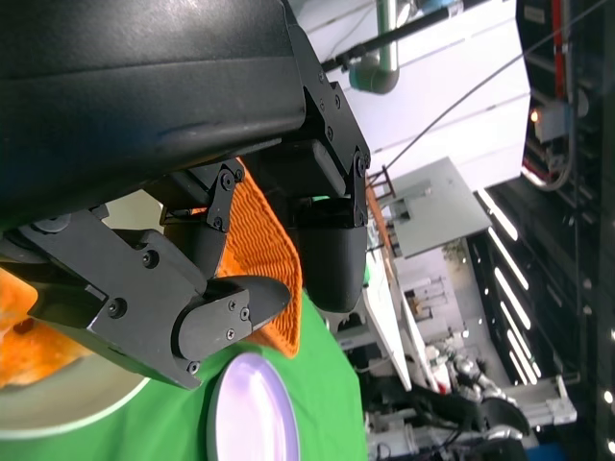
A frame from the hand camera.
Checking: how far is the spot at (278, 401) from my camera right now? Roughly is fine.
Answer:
About 53 centimetres.
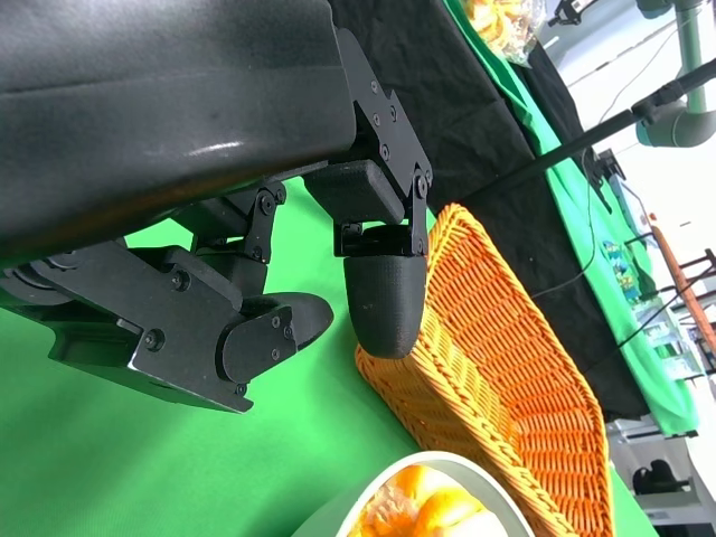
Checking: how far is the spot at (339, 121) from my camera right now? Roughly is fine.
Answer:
About 8 centimetres.
